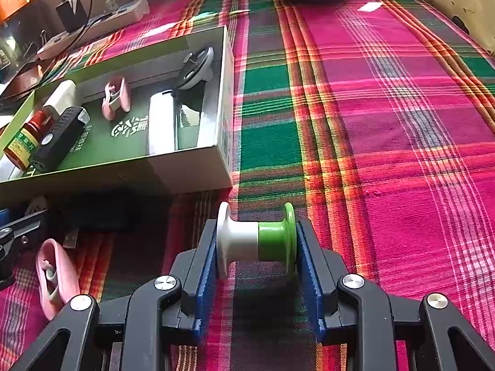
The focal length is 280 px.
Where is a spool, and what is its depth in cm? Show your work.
Position in the image: (240, 242)
Endpoints: (216, 240), (296, 240)
Apparent span = 296 − 216 = 80 px
Actual span ≈ 3.0 cm
Depth = focal length × actual span ÷ apparent span = 280 × 3.0 ÷ 80 = 10.5 cm
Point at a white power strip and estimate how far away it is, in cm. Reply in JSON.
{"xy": [132, 12], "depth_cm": 41.3}
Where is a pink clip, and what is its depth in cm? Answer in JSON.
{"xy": [55, 271], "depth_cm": 12.9}
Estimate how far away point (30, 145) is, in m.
0.20
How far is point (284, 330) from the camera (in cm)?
10.6
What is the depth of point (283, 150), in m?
0.17
